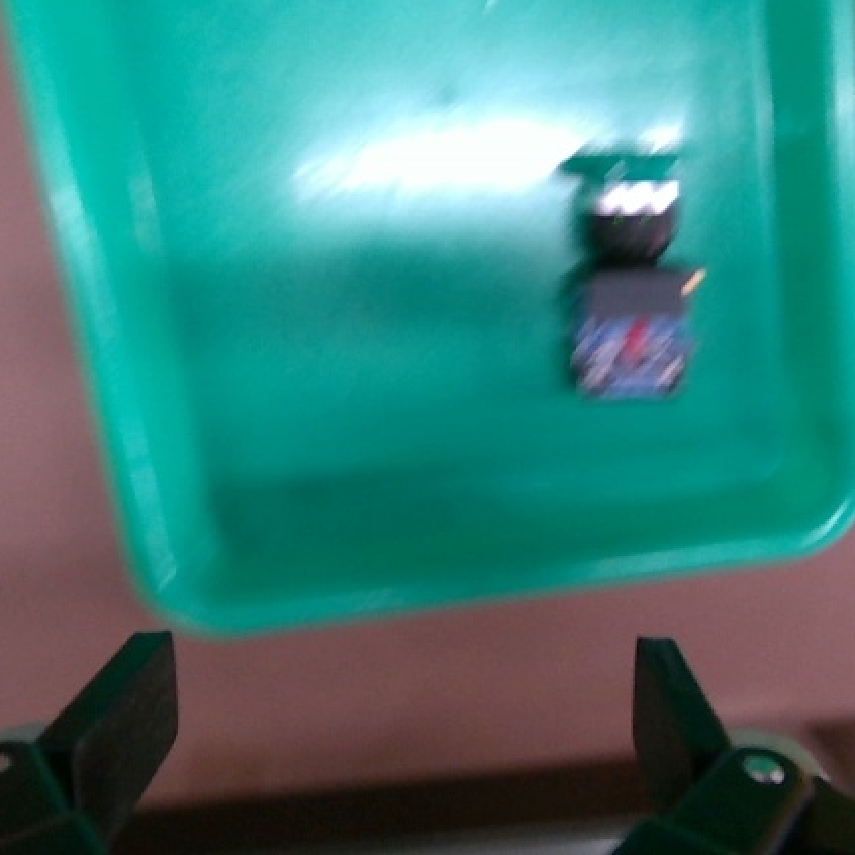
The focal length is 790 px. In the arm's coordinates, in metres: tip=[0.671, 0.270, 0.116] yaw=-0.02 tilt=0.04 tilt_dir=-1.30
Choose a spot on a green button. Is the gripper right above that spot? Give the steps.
Green button: pixel (625, 300)
Spot straight below the gripper: (426, 486)
Error right in the image ≈ 0.064 m
Error up in the image ≈ 0.068 m
Image right, in the arm's axes = (cos(yaw), sin(yaw)) = (cos(-0.02), sin(-0.02)) = (1.000, -0.020)
Image up, in the arm's axes = (-sin(yaw), cos(yaw)) = (0.020, 1.000)
Move = error right × image right + error up × image up = 0.064 × (1.000, -0.020) + 0.068 × (0.020, 1.000) = (0.065, 0.067) m
Goal = tip + move = (0.671, 0.270) + (0.065, 0.067) = (0.736, 0.337) m
Distance to move = √(0.065² + 0.067²) = 0.093 m
Lined up (within 0.02 m)? 0.093 ≥ 0.02, so no
